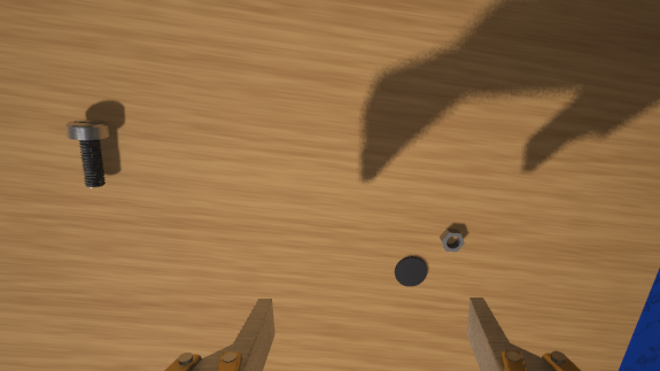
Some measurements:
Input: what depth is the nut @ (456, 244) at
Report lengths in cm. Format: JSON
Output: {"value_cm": 26.1}
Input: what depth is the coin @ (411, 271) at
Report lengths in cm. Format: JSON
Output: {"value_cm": 26.6}
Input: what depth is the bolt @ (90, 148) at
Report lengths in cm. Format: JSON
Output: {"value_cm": 21.9}
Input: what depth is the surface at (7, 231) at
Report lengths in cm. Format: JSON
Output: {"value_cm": 24.4}
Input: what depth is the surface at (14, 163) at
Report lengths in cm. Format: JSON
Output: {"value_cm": 23.2}
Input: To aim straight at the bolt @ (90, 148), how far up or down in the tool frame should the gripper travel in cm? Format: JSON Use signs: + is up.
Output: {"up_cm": 6.1}
